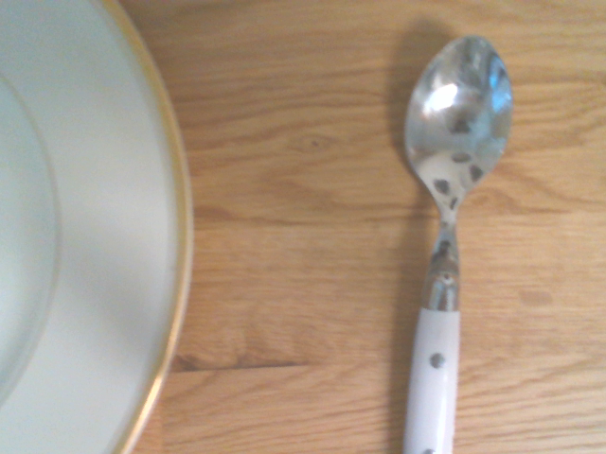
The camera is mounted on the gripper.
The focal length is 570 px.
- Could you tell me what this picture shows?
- A metal spoon with a white handle lies on a wooden surface to the right of a pale plate with a gold rim.
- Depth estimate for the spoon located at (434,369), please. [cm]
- 17.8 centimetres
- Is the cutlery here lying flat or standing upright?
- It is lying flat.
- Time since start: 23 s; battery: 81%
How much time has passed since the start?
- 23 seconds have passed since the start.
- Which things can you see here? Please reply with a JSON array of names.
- ["plate", "spoon", "wooden surface"]
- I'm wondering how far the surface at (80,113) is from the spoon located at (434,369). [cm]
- 13.4 centimetres
